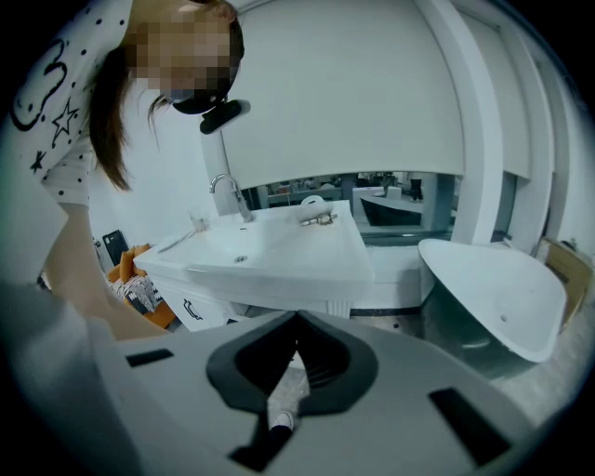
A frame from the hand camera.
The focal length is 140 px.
| point (363, 280) z distance from camera | 19.7 centimeters |
| point (210, 251) depth (from camera) | 53.4 centimeters |
| 3D dist point (204, 167) to point (266, 203) | 72.5 centimeters |
| point (204, 167) camera distance | 69.5 centimeters |
| point (315, 302) observed depth | 28.1 centimeters |
